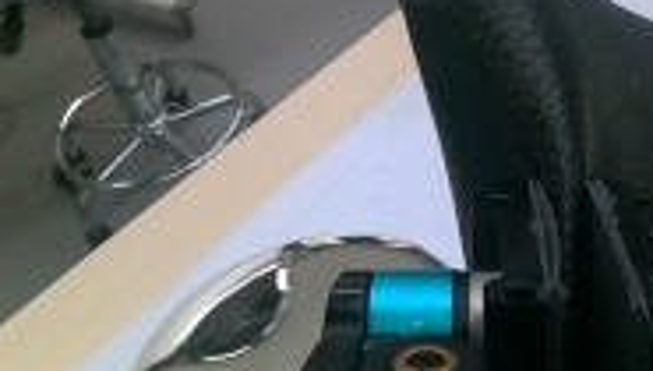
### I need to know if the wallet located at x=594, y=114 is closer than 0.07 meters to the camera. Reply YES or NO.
NO

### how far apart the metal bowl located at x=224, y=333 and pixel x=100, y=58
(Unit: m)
1.108 meters

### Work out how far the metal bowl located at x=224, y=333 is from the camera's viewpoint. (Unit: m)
0.232 meters

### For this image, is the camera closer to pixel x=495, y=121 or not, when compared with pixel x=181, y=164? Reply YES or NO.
YES

